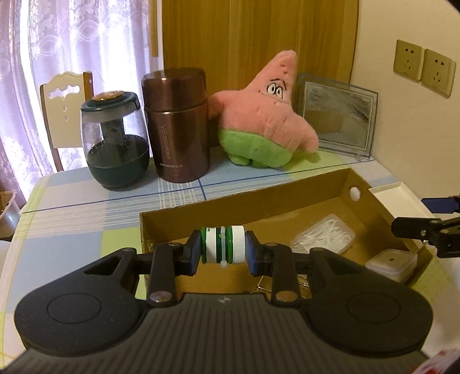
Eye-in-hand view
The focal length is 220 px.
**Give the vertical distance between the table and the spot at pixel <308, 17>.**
32.1 cm.

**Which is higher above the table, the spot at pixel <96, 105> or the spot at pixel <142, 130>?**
The spot at pixel <96, 105>.

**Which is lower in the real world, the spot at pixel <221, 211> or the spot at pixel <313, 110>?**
The spot at pixel <221, 211>.

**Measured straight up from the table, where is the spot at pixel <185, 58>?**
20.2 cm.

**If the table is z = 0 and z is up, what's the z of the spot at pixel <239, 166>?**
0.0 cm.

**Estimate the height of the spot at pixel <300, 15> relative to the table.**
32.1 cm.

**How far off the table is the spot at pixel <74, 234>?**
0.0 cm.

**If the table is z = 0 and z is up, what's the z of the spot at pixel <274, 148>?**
5.9 cm.

